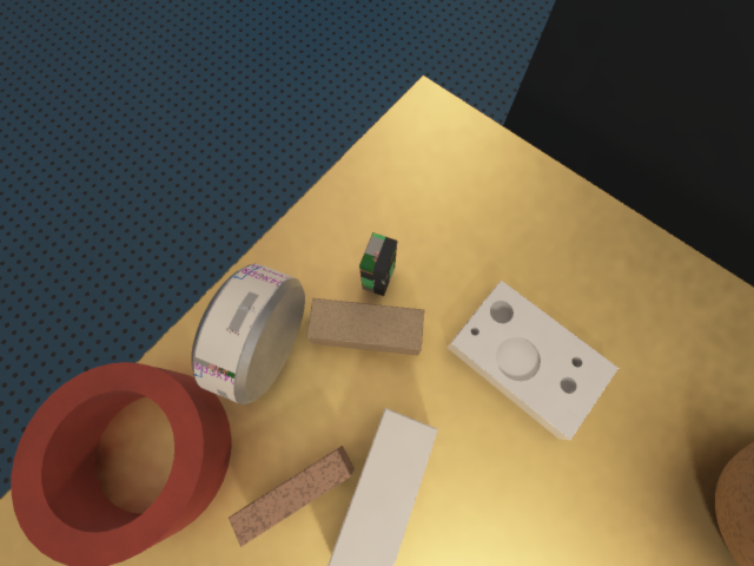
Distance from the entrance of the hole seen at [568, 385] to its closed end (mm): 9
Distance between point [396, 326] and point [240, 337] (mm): 105
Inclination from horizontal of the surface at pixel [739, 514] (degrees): 79
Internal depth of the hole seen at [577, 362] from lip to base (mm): 9
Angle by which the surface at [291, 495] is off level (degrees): 0
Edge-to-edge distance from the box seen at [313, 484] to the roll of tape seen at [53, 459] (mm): 22
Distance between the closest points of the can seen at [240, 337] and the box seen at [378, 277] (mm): 40
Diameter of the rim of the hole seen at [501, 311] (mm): 17
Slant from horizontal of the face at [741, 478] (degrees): 78
